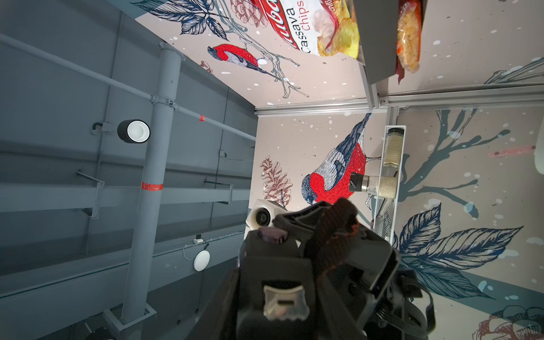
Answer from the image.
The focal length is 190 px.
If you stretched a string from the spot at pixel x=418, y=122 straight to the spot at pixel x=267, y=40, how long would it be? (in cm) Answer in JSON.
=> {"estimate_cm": 52.2}
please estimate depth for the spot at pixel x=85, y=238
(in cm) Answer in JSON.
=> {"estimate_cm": 199.8}
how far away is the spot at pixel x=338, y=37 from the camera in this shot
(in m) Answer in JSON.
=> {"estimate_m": 0.255}
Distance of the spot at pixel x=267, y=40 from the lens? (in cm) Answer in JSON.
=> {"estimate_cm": 49.7}
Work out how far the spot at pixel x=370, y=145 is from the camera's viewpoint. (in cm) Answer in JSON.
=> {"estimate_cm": 68.5}
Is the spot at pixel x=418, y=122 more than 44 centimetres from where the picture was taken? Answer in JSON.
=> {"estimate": true}
